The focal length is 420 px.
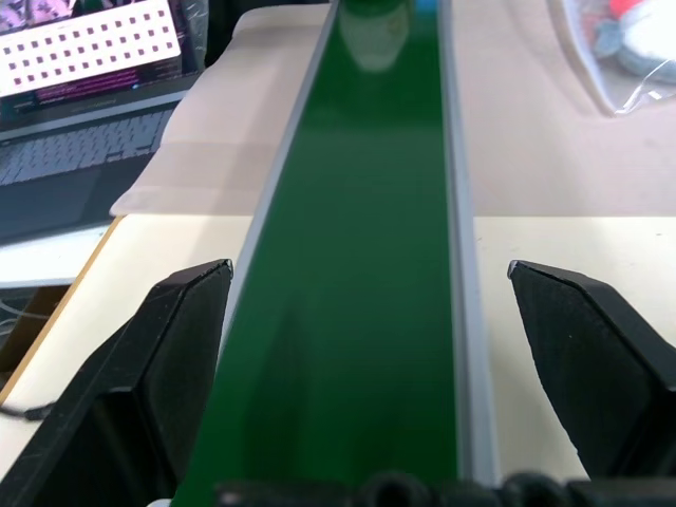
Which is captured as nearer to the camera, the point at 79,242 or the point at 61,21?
the point at 79,242

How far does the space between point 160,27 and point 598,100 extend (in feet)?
1.672

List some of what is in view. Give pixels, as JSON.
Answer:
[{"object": "green conveyor belt", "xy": [359, 265]}]

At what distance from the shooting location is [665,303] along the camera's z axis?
0.616 ft

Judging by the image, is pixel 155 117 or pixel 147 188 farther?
pixel 155 117

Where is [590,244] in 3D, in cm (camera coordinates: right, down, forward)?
(13.5, -0.6, 21.9)

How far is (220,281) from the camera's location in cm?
9.6

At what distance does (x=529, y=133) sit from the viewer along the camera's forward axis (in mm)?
291

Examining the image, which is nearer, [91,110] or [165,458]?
[165,458]

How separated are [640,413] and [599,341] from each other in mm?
13

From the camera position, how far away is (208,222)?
0.270 metres

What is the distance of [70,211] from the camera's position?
0.433 meters

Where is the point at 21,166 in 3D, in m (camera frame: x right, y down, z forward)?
(-0.384, -0.109, 0.501)

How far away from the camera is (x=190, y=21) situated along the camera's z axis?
530 mm

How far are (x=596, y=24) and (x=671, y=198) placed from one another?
0.182m

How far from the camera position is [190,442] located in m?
0.074

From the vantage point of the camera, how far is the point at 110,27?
0.530 meters

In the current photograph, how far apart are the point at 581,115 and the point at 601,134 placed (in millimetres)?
26
